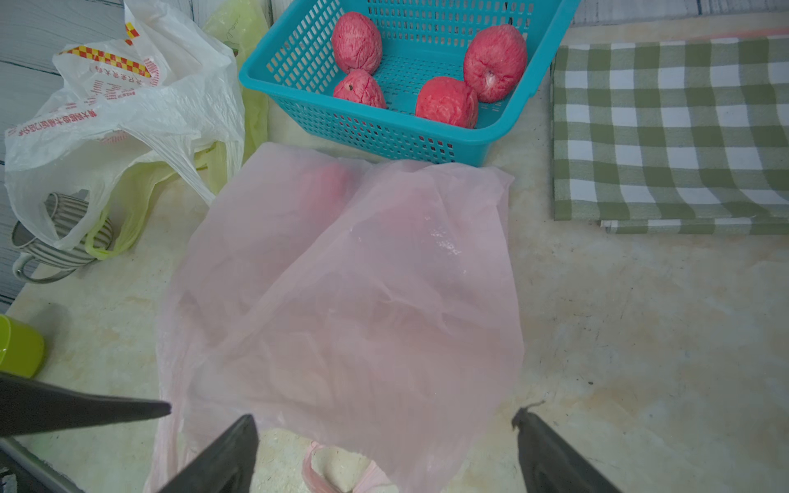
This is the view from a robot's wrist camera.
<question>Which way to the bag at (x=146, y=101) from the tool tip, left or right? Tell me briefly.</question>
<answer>Left, that's it.</answer>
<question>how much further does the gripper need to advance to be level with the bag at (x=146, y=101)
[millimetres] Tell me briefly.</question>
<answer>314mm along the approach axis.</answer>
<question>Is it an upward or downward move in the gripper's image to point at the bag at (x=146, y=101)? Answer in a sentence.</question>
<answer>It has to go up to point at the bag at (x=146, y=101).</answer>
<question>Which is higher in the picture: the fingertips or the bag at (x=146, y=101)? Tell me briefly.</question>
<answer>The bag at (x=146, y=101) is higher in the picture.</answer>
